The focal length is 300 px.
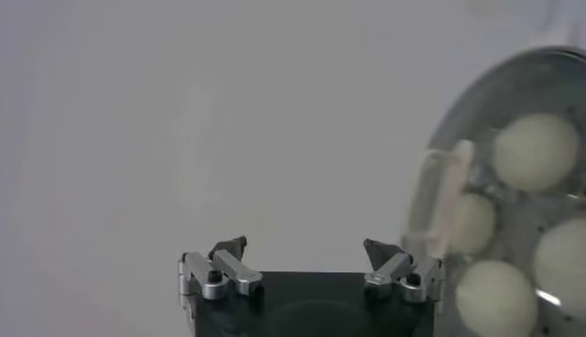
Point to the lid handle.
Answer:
(437,203)

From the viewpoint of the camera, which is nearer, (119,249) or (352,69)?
(352,69)

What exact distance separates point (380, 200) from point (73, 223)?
24.63 inches

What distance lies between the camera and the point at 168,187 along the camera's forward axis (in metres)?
0.60

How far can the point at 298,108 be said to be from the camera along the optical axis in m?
0.57

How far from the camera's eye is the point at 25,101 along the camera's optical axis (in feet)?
1.93

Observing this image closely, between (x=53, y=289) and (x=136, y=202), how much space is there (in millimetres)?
269

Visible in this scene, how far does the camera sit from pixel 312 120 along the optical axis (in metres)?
0.58

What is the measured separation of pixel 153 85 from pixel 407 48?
48.9 centimetres

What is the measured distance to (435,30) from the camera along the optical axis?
0.55 m

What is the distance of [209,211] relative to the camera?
602 millimetres

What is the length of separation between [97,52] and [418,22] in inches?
24.10

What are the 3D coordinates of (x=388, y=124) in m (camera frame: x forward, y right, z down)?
(0.572, 0.179, -0.087)

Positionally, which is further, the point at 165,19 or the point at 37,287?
the point at 37,287

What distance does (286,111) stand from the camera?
1.888 ft

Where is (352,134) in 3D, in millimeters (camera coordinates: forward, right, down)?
(576, 112, -68)

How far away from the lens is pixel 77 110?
1.926 ft
